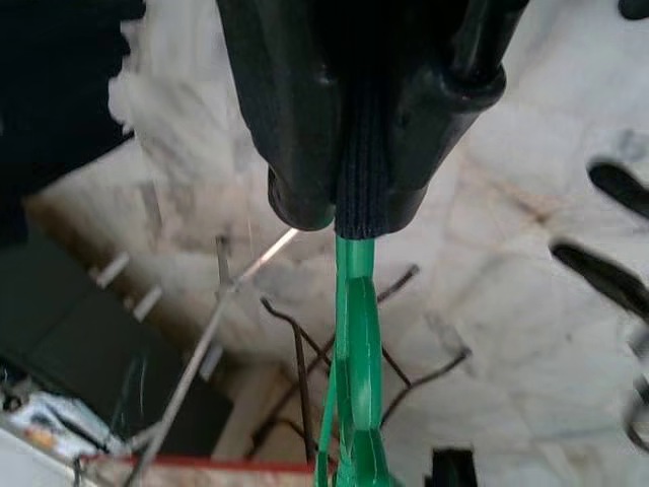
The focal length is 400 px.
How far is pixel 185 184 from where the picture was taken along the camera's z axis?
4.064ft

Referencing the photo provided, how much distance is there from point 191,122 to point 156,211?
404 mm

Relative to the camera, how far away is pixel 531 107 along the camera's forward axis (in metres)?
0.85

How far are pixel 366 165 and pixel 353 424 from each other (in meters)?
0.06

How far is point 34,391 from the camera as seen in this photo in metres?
1.18

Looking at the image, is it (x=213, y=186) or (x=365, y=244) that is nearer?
(x=365, y=244)

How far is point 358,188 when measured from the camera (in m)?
0.07

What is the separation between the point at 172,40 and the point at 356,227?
3.505 ft

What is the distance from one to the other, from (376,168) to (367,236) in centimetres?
1.5

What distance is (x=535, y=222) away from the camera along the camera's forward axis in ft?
3.29

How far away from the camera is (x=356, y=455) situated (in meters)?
0.09

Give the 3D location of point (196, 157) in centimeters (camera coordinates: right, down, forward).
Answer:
(-36.7, -27.3, 116.0)

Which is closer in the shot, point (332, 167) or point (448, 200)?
point (332, 167)

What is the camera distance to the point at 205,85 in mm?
1002

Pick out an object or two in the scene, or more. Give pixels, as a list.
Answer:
- green hanger (356, 304)

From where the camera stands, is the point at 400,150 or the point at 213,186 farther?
the point at 213,186

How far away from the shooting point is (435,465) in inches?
31.12

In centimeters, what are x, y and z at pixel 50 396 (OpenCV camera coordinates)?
(-81.2, 42.5, 119.5)
